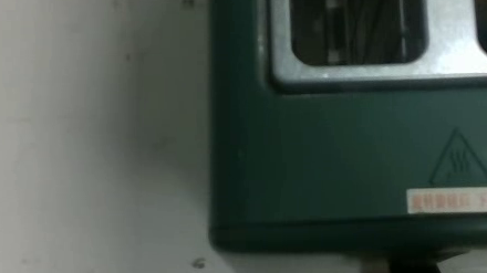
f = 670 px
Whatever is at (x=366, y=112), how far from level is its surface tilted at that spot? 1°
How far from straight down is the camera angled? 15°
